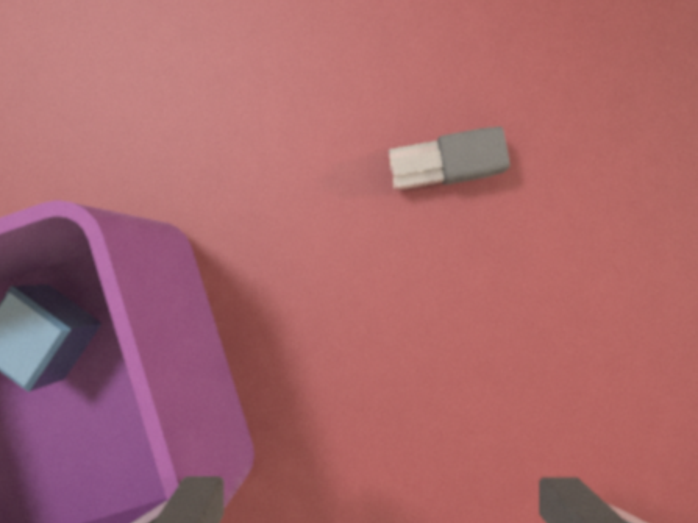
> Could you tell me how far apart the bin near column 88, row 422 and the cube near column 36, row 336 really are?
The segment joining the bin near column 88, row 422 and the cube near column 36, row 336 has a length of 38 mm.
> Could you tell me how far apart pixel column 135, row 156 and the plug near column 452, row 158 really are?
The segment joining pixel column 135, row 156 and the plug near column 452, row 158 has a length of 104 mm.
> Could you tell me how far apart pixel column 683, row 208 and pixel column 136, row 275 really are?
The segment joining pixel column 683, row 208 and pixel column 136, row 275 has a length of 160 mm.
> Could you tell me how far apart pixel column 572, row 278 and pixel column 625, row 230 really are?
The segment joining pixel column 572, row 278 and pixel column 625, row 230 has a length of 22 mm.
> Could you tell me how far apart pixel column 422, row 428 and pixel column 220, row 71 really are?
The segment joining pixel column 422, row 428 and pixel column 220, row 71 has a length of 133 mm.
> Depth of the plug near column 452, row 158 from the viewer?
The z-distance from the camera to the plug near column 452, row 158 is 177 mm.
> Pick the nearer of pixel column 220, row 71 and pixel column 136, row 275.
Between pixel column 220, row 71 and pixel column 136, row 275, the lens is nearest to pixel column 136, row 275.
